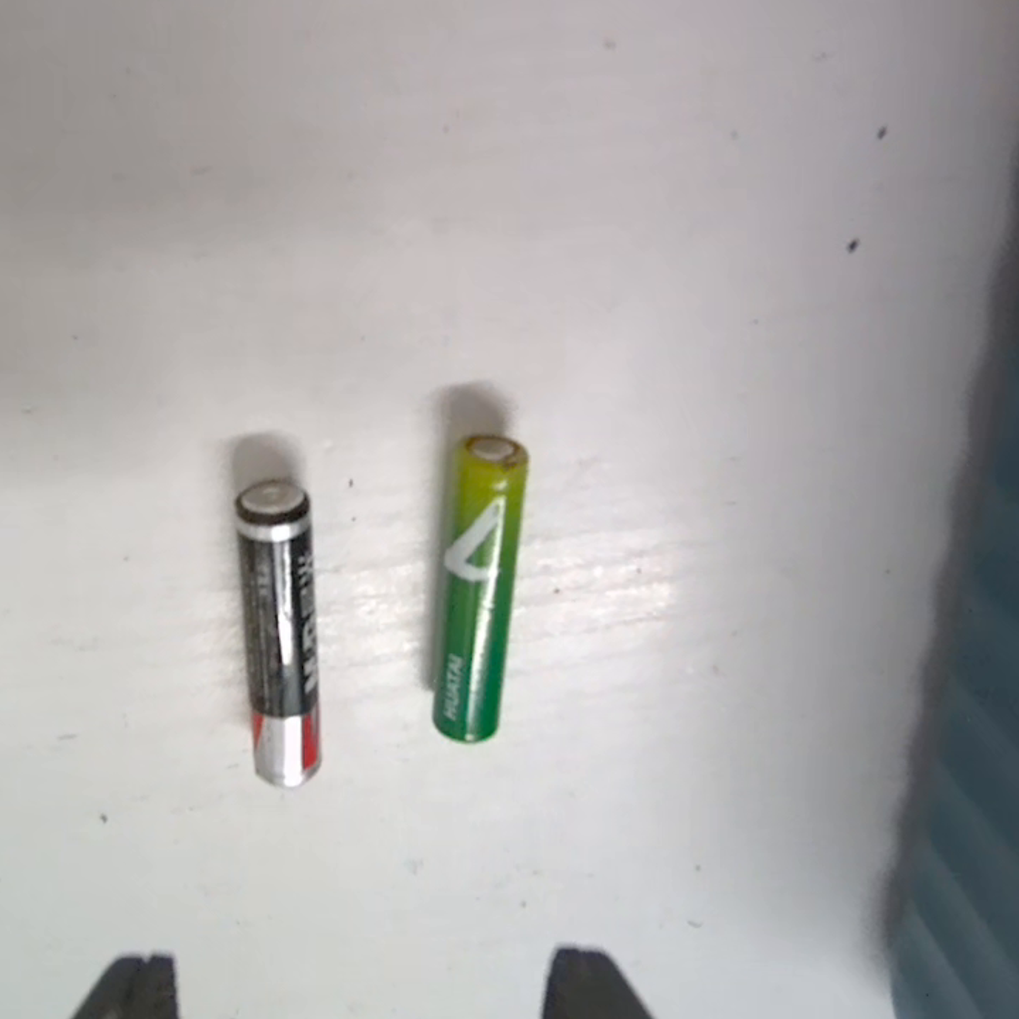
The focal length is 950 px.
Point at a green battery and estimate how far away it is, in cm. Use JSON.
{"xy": [492, 462], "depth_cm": 12.3}
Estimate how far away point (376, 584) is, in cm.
13.8
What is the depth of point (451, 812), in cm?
15.7
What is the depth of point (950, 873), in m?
0.15
